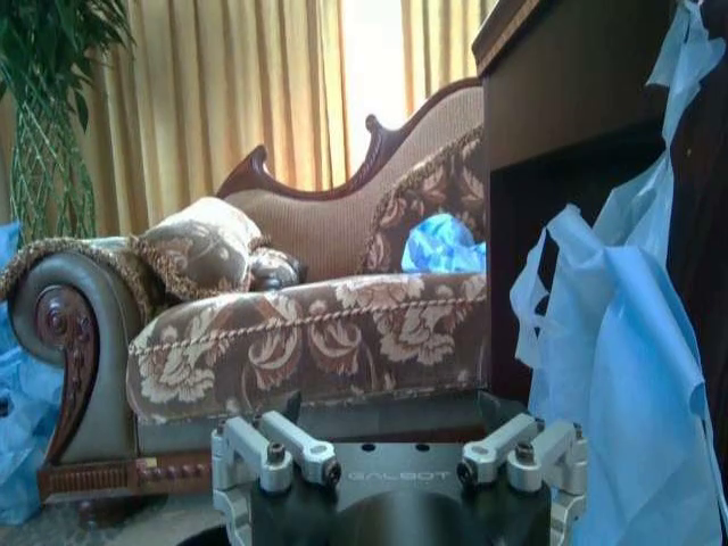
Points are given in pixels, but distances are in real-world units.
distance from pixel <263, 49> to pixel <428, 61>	1.1 m.
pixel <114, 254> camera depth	1.0 m.
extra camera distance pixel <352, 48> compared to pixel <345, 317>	1.4 m.
